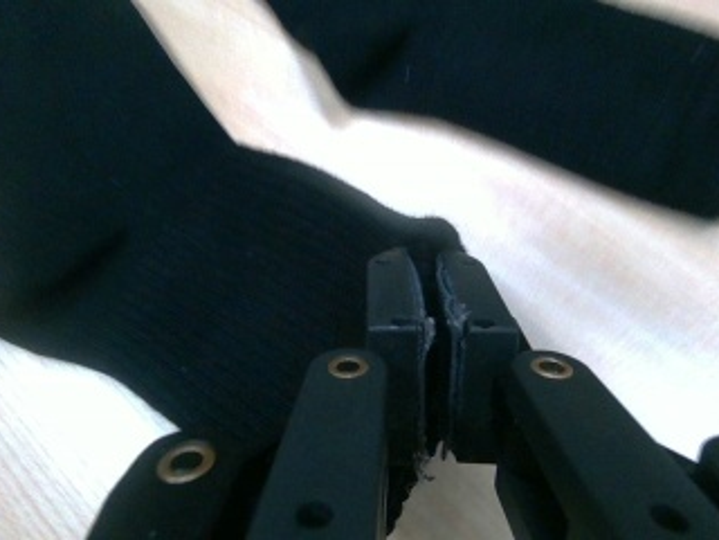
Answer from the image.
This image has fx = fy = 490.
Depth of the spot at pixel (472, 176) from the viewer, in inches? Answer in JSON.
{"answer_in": 6.0}

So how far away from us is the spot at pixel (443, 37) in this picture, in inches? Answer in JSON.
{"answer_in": 6.7}

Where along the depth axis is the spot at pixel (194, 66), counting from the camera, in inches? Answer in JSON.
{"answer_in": 7.0}

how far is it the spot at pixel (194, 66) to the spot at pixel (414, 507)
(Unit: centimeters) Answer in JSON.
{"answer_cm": 16.2}

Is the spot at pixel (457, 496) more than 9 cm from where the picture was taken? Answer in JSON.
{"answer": true}

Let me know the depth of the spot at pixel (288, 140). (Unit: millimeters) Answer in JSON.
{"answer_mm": 162}

